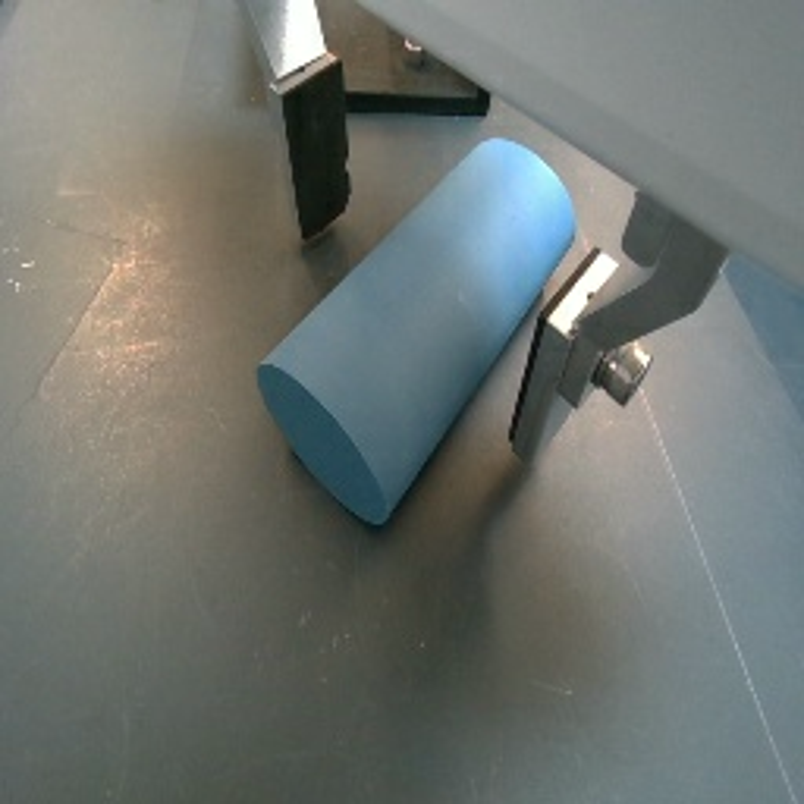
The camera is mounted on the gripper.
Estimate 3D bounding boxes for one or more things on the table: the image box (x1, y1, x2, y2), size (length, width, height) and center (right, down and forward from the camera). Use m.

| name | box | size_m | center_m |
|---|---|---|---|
| blue cylinder | [258, 138, 575, 524] | [0.098, 0.039, 0.029] | [0.011, -0.019, 0.141] |

